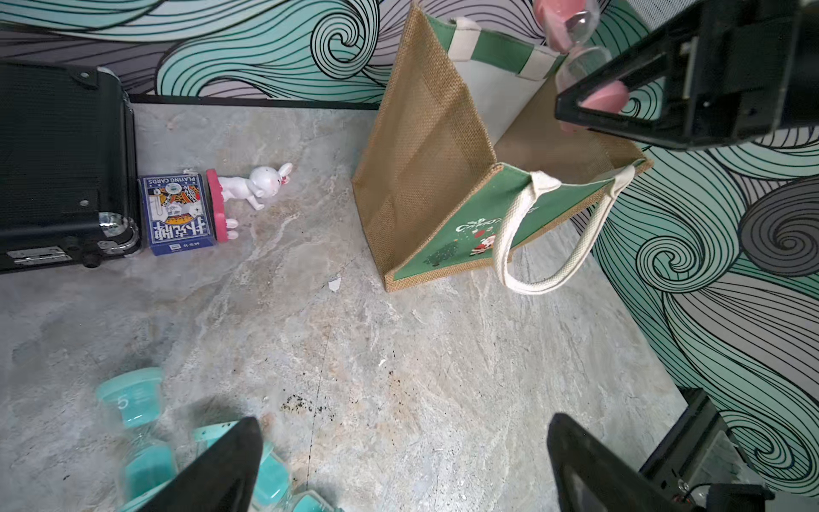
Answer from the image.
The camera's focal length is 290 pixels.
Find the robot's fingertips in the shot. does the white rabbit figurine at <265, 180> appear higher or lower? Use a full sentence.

The white rabbit figurine at <265, 180> is higher in the shot.

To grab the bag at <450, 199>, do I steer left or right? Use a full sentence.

For alignment with the bag at <450, 199>, the direction of travel is right.

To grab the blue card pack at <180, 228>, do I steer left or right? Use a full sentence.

For alignment with the blue card pack at <180, 228>, the direction of travel is left.

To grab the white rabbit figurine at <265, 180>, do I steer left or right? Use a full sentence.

For alignment with the white rabbit figurine at <265, 180>, the direction of travel is left.

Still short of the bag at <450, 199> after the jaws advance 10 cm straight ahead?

yes

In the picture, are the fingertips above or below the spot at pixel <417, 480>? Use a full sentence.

The fingertips appear above the spot at pixel <417, 480> in the picture.

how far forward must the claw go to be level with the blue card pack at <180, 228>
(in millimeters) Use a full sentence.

Along the tool axis, the blue card pack at <180, 228> sits beyond the tool tip by 241 mm.

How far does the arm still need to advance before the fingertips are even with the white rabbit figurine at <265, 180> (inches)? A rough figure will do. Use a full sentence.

The approach depth from the fingertips to the white rabbit figurine at <265, 180> is about 12 in.

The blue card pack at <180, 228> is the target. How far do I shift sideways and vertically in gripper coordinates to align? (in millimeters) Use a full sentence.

The in-plane displacement from the gripper axis to the blue card pack at <180, 228> amounts to 250 mm left and 26 mm down.

